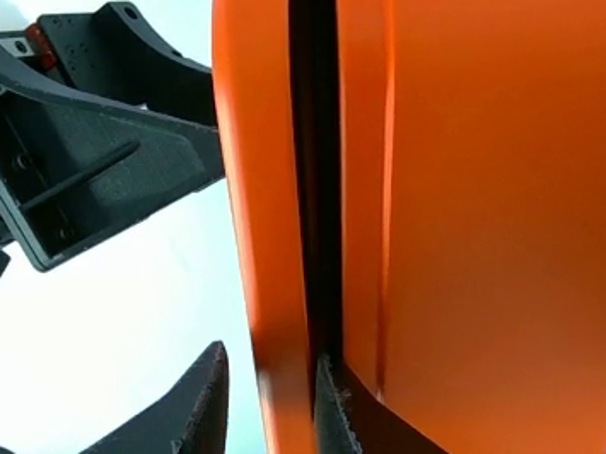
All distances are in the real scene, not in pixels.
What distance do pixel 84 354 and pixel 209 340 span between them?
16.7 centimetres

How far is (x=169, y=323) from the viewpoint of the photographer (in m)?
0.84

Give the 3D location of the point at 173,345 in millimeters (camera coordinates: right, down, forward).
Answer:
(-169, 155, 857)

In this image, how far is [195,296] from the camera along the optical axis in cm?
82.1

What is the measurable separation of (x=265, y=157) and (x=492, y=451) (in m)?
0.09

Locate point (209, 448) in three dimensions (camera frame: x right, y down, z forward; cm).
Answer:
(-1.4, 3.3, 9.7)

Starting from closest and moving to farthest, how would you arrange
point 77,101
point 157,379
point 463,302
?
point 463,302, point 77,101, point 157,379

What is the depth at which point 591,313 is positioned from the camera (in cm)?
12.1

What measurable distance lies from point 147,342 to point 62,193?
2.094ft

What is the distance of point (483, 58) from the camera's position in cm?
9.8

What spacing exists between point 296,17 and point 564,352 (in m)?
0.08

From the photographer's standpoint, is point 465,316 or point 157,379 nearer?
point 465,316

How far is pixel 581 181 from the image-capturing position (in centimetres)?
10.8

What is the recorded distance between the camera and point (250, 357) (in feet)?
2.84

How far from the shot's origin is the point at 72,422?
91.8cm

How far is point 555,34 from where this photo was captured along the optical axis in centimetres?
9.7

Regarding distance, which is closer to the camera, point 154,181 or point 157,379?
point 154,181

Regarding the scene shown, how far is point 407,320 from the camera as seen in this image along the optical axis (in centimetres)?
12.3

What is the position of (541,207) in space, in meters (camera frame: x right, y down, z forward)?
(0.039, -0.003, 0.110)

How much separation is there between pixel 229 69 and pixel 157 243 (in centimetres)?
69.7

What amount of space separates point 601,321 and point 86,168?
0.18 m

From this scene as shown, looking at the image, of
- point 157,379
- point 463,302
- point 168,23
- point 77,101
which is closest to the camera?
point 463,302

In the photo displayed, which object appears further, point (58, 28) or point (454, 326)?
point (58, 28)
